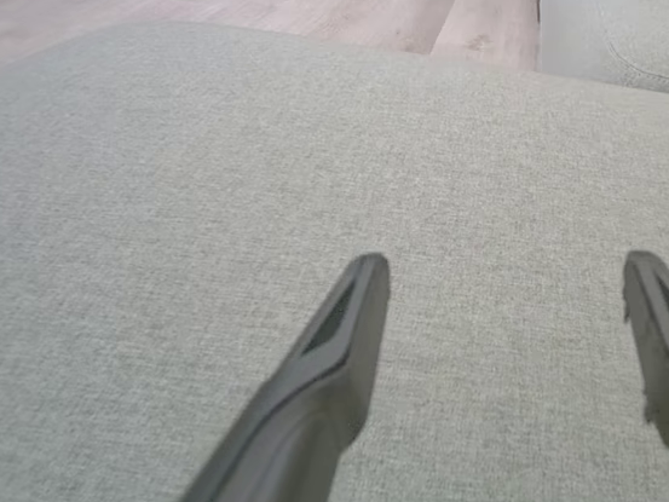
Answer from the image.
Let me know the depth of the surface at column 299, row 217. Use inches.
About 10.6 in.
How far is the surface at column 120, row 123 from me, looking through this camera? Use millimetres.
About 343 mm.
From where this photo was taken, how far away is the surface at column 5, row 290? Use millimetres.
About 247 mm.
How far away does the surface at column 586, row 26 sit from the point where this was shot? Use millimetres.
About 725 mm.
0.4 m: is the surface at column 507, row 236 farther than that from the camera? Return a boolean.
False
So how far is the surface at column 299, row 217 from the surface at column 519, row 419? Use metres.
About 0.130 m.
